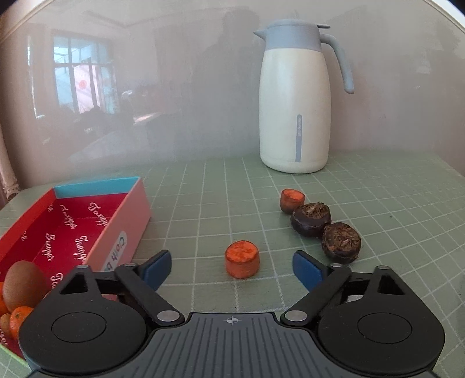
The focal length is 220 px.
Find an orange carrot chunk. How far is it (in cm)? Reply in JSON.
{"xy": [241, 256], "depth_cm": 17.5}
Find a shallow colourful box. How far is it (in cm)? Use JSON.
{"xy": [94, 223], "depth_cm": 25.8}
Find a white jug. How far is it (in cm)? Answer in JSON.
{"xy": [294, 105], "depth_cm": 29.5}
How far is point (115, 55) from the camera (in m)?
0.335
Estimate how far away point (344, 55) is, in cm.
26.2
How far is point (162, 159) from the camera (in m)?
0.459
